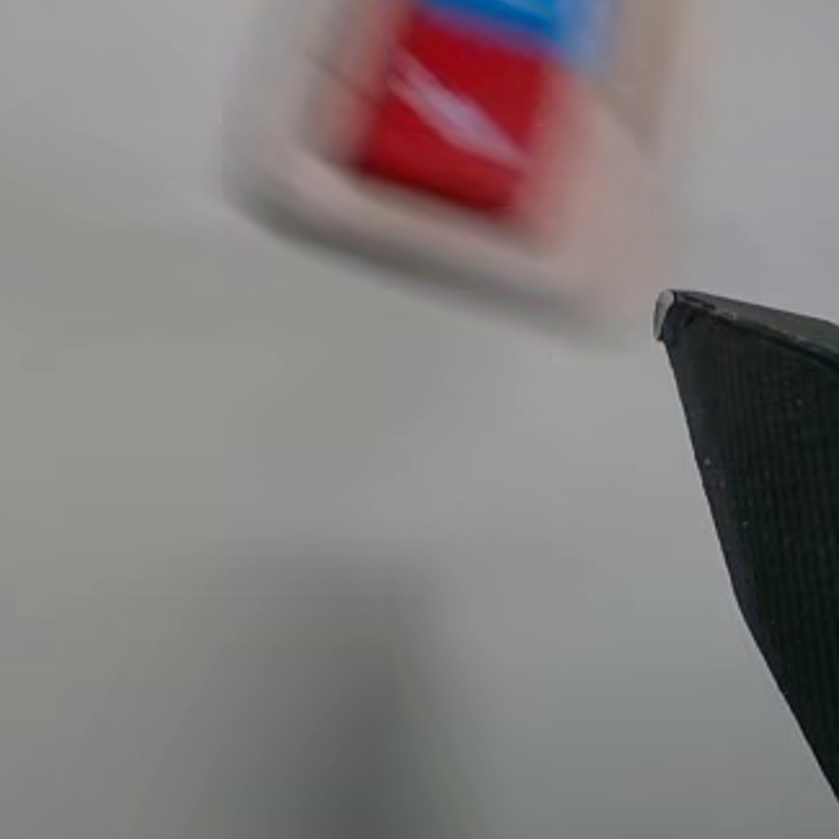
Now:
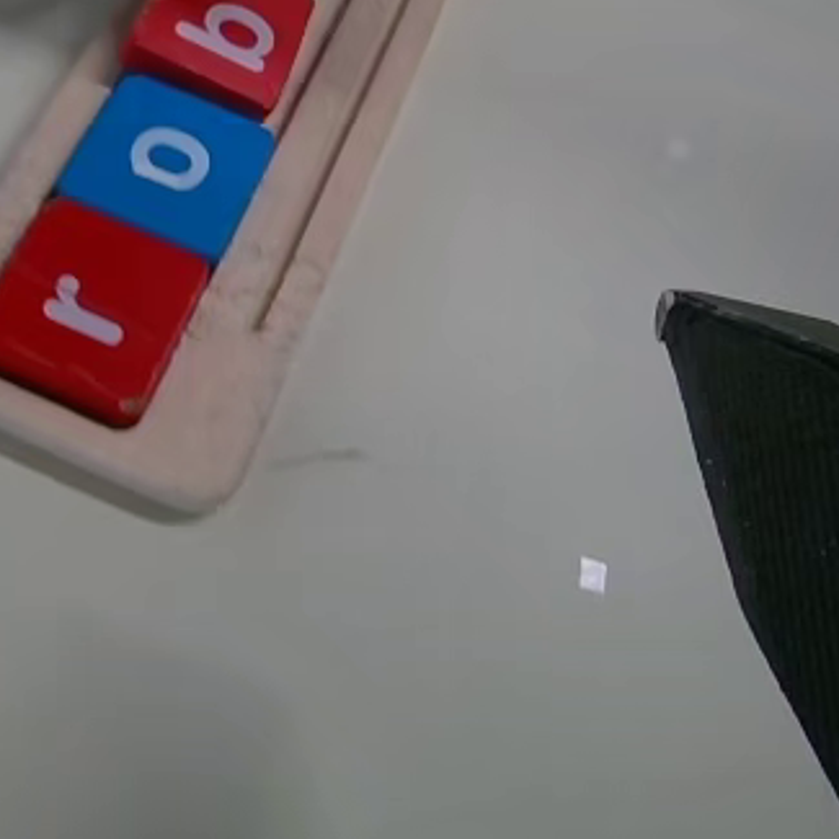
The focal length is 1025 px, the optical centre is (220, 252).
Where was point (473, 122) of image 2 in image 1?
out of view
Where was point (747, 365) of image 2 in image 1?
on the gripper
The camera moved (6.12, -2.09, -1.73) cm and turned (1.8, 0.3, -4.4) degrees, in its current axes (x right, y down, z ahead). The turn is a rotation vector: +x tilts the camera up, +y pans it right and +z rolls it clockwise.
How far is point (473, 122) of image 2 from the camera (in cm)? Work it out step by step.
In image 1: out of view, so can't triangulate
Depth by eye ≈ 20.6 cm
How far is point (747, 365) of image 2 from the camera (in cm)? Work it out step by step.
In image 1: it moves with the camera, so can't triangulate
Depth by eye ≈ 8.7 cm
